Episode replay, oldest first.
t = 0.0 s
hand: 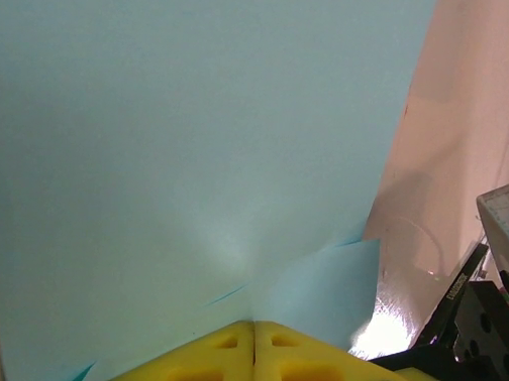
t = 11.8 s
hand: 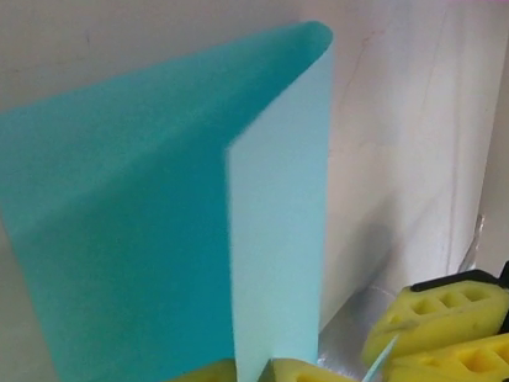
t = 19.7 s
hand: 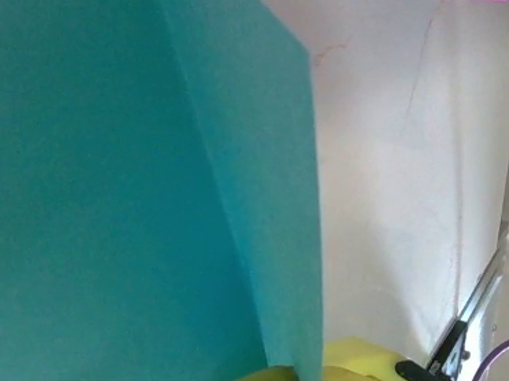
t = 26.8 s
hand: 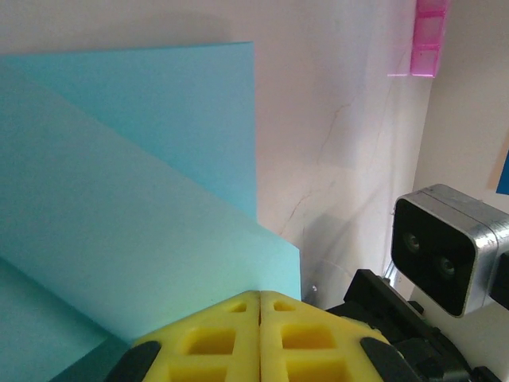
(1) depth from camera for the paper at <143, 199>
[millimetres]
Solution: The camera is 63 mm from the paper at <143, 199>.
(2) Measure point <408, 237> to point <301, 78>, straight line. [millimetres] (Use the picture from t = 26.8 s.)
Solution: Roughly 87 mm.
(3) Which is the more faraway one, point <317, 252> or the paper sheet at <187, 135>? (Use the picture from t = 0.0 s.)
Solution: It would be point <317, 252>.
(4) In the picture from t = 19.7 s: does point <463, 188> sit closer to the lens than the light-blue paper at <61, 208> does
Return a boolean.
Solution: False
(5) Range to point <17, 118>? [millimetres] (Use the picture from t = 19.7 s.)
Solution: It's 107 mm away.
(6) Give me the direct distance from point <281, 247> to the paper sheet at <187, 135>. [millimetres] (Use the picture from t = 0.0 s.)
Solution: I'd say 42 mm.
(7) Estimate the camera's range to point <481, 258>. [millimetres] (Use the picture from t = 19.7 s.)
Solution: 528 mm from the camera.
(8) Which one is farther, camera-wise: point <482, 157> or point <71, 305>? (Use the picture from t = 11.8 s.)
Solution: The farther one is point <482, 157>.
